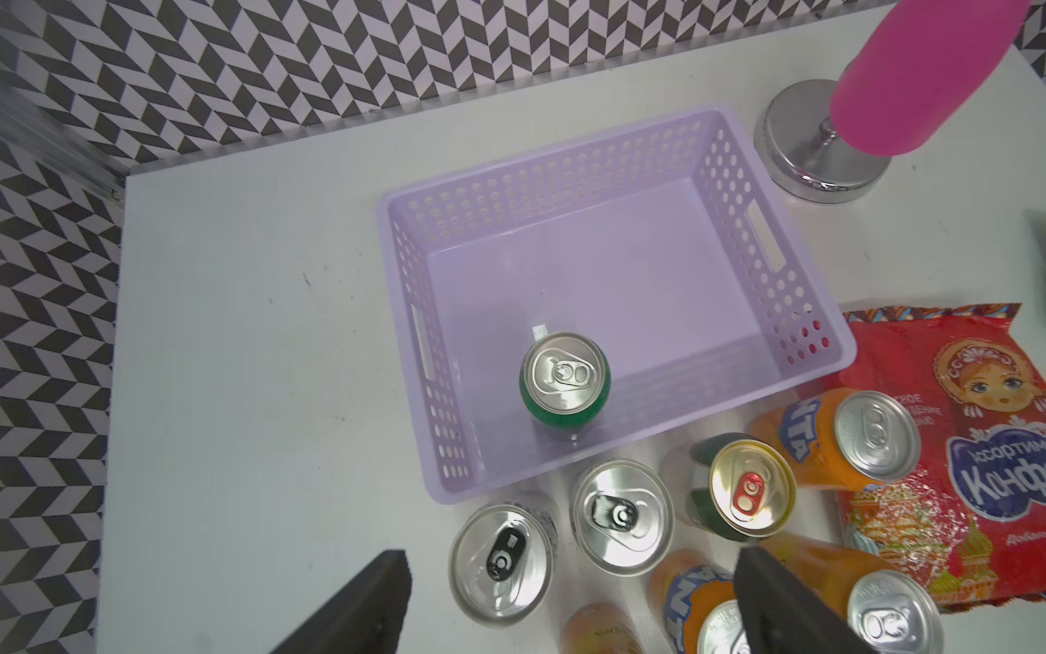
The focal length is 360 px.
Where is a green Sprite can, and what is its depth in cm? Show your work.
Pixel: (564, 373)
Edges: (519, 379), (610, 379)
Size in pixels = 610 - 519 = 91 px
Actual size ~ 6.1 cm
Depth = focal length * actual size / size in pixels = 360 * 6.1 / 91 = 24.1 cm
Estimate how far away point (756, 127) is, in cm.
44.8
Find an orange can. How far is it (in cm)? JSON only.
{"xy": [844, 437], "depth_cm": 23.6}
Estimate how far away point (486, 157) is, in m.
0.440
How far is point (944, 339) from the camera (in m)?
0.339
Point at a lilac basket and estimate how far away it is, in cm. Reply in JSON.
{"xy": [626, 237], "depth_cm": 40.3}
